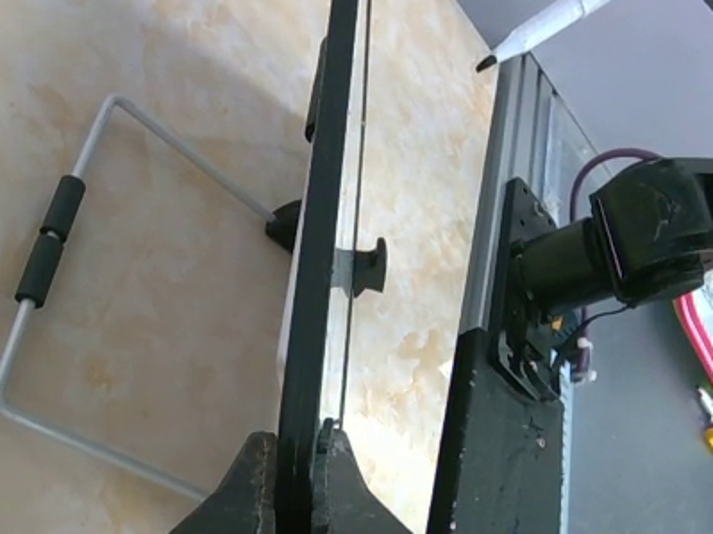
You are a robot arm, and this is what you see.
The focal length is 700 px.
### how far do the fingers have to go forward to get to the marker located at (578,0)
about 141 millimeters

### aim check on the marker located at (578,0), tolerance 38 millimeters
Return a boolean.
false

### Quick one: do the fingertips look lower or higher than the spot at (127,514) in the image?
higher

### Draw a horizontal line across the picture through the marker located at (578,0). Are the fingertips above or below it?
below

